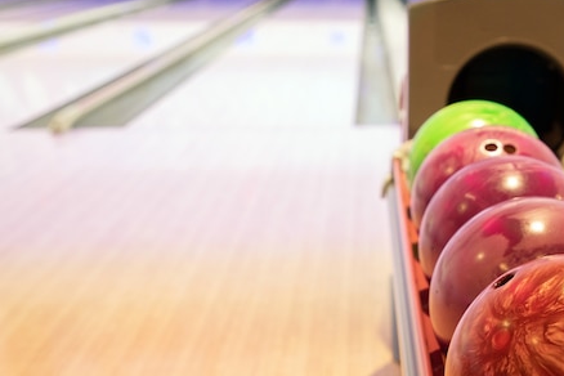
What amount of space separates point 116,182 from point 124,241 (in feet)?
1.62

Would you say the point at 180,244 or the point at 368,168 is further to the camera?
the point at 368,168

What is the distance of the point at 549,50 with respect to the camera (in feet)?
6.62

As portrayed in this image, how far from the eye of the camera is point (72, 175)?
265 cm

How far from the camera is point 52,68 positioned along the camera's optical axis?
4478 millimetres

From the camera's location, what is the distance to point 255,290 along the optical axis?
6.00ft

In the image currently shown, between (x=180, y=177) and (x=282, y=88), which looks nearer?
(x=180, y=177)

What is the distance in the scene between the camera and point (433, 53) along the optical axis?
2.04 m

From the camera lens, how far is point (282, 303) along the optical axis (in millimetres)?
1765

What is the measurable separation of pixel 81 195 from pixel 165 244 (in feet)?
1.58

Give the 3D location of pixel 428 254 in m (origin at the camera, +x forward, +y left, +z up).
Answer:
(1.26, -0.20, -0.09)

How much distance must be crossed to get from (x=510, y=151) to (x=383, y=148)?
144 centimetres

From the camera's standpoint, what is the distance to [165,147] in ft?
9.65

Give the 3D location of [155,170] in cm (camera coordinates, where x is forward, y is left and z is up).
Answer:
(268, 38, 5)

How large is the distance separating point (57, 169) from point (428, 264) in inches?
67.4

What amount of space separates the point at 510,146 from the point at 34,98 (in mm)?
2771

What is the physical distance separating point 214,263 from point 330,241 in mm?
284

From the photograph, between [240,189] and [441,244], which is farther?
[240,189]

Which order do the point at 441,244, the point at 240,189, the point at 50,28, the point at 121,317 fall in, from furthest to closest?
the point at 50,28 → the point at 240,189 → the point at 121,317 → the point at 441,244

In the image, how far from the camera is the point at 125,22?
20.4ft

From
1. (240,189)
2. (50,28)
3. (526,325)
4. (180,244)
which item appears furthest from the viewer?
(50,28)

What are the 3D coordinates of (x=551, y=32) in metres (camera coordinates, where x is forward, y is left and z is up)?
(2.00, -0.60, 0.35)

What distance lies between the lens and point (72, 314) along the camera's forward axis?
1.74 m
